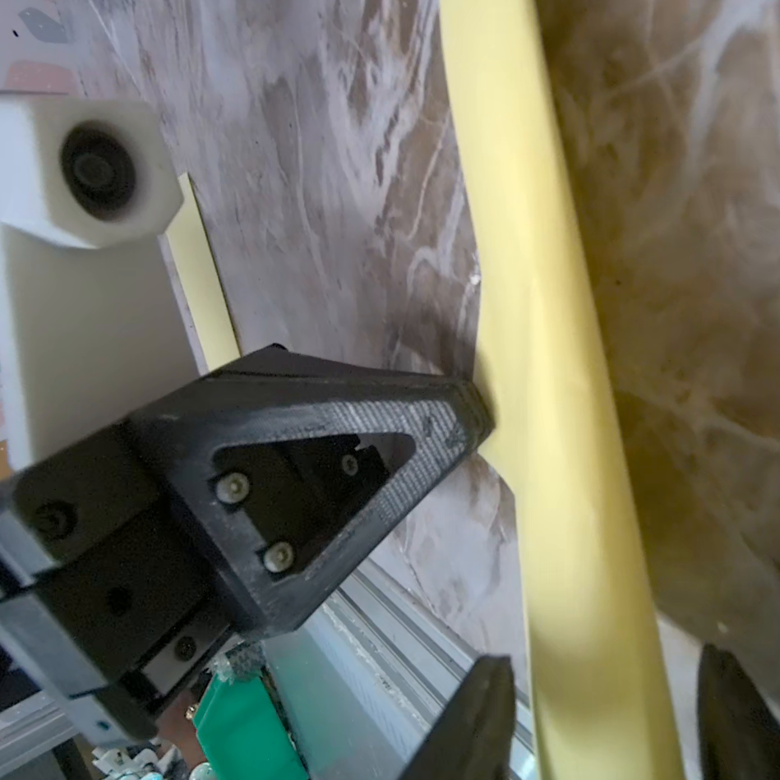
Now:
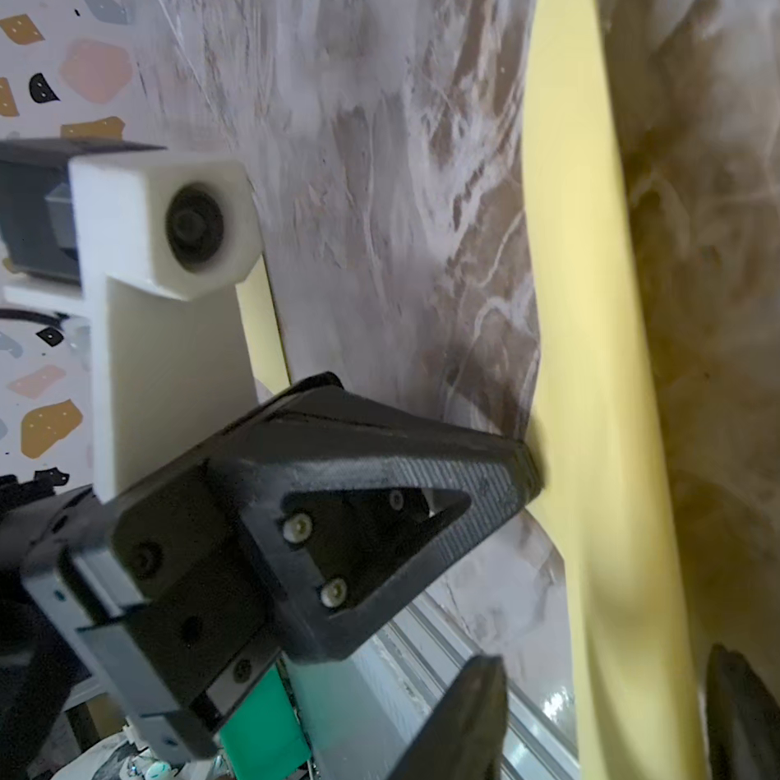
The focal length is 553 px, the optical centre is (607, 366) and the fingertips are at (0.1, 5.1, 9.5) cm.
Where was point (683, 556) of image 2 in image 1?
[631, 476]
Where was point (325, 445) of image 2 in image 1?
[257, 397]
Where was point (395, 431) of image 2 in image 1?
[332, 379]
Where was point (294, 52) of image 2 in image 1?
[218, 32]
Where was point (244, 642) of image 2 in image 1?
[183, 616]
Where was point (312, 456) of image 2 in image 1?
[241, 407]
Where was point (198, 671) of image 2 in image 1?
[128, 644]
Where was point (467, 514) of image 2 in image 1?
[413, 460]
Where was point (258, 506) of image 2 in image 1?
[186, 465]
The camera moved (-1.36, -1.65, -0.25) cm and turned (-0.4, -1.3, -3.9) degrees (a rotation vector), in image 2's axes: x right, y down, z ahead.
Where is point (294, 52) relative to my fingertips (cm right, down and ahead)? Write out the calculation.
Same point in image 1: (218, 32)
Lens distortion: small
With the camera's turn undone = (218, 32) rotated by (0.4, 1.3, 3.9) degrees = (258, 7)
Shift in y = 7 - 52 = -45 px
Pixels from centre = 7 - 366 = -359 px
Depth = (focal length * move down - pixels from centre * move ahead) / shift = (553 * (-1.65) - (-359) * (-0.25)) / (-45) = (-912.45 - 89.75) / (-45) = -1002.2 / (-45) = 22.3 cm
Right of the camera: about -12.7 cm
Down from the camera: about -11.9 cm
From the fingertips = (right, down, depth) - fingertips = (-12.7, -11.9, 22.3) - (0.1, 5.1, 9.5) = (-12.8, -17.0, 12.8) cm
Between the fingers? no
